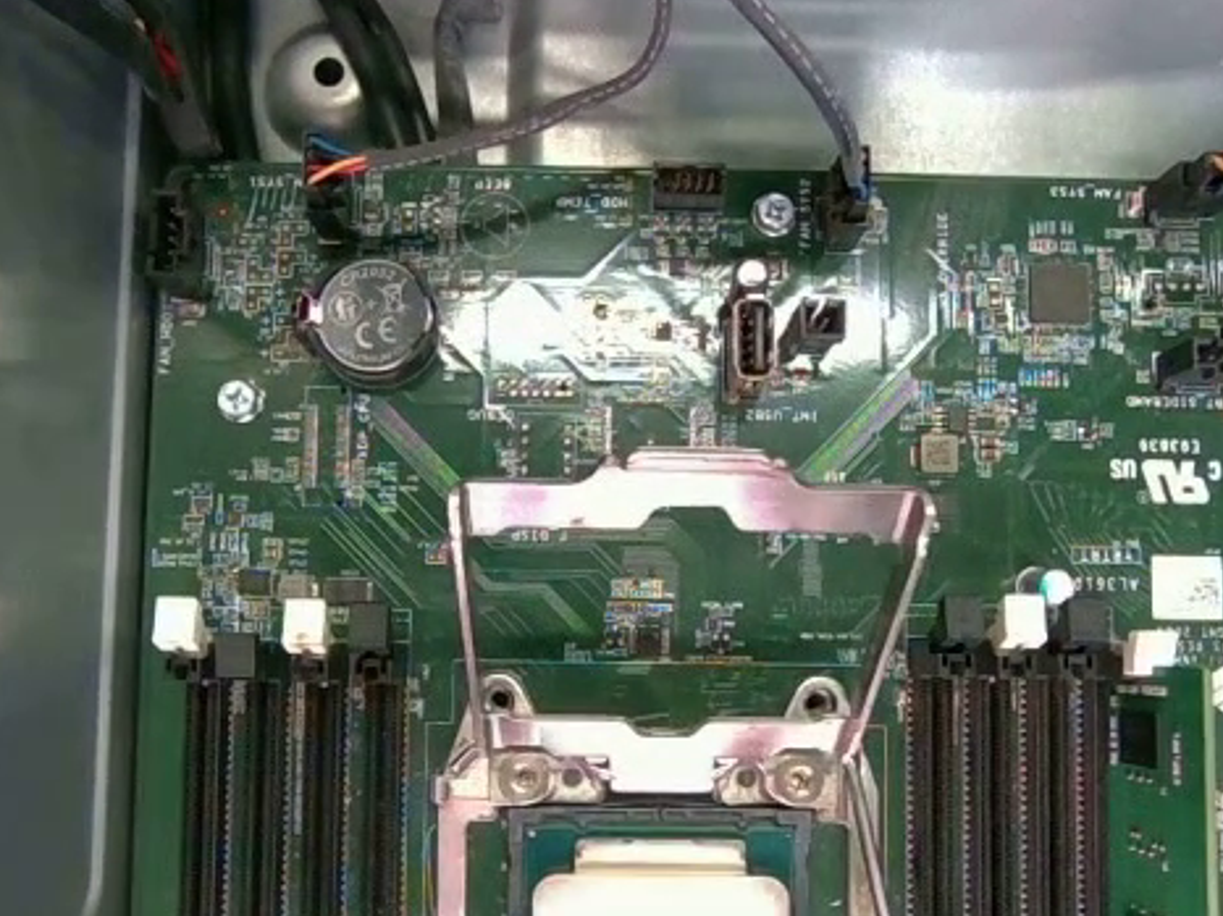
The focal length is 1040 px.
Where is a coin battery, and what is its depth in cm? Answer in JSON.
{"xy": [373, 321], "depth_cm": 17.9}
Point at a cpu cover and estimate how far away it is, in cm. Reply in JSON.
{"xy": [686, 484], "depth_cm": 12.7}
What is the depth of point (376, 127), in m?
0.200
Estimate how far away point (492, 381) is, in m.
0.185
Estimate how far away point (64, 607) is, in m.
0.160
